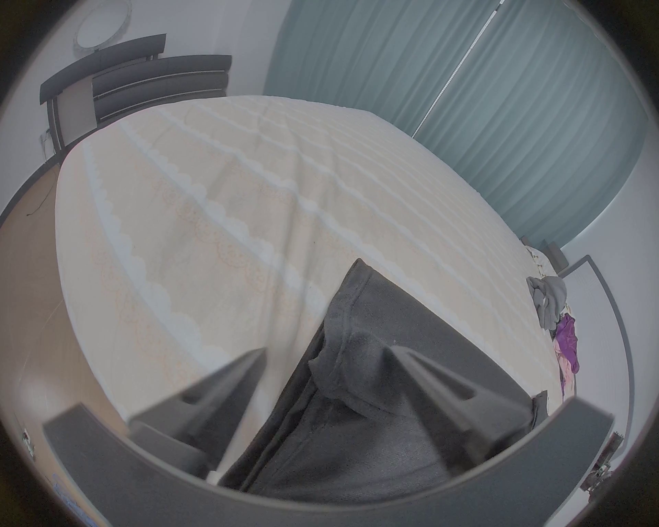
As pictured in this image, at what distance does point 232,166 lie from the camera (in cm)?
16.5

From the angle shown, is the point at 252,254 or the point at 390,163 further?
the point at 390,163

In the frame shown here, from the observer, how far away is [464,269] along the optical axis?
23.6 centimetres

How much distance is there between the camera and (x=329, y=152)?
0.872 ft

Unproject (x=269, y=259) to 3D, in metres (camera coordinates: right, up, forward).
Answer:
(-0.044, 0.003, 0.127)

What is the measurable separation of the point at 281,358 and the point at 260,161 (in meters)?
0.21

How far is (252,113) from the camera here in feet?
0.90

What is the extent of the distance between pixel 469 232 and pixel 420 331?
1.102 ft

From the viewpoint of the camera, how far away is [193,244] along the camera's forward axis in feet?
0.35

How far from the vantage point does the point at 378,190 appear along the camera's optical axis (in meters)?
0.25

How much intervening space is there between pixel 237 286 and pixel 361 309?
3.54 inches

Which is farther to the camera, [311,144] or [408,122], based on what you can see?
[408,122]

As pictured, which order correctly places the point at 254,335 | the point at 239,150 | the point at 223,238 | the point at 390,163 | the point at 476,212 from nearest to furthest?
the point at 254,335 < the point at 223,238 < the point at 239,150 < the point at 390,163 < the point at 476,212

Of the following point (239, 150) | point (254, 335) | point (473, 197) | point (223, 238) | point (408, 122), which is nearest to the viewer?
point (254, 335)

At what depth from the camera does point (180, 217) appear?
11.3 cm

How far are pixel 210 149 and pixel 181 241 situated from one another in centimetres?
14.5

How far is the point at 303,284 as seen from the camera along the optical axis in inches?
5.00

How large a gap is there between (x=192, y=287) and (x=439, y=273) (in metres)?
0.25

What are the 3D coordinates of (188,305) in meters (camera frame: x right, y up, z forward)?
(-0.084, -0.025, 0.087)

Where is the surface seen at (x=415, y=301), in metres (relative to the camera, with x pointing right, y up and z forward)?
(0.083, -0.036, 0.158)

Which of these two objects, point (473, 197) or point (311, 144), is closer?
point (311, 144)

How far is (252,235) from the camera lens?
13.3 cm

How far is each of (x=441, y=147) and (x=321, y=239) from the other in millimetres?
1529
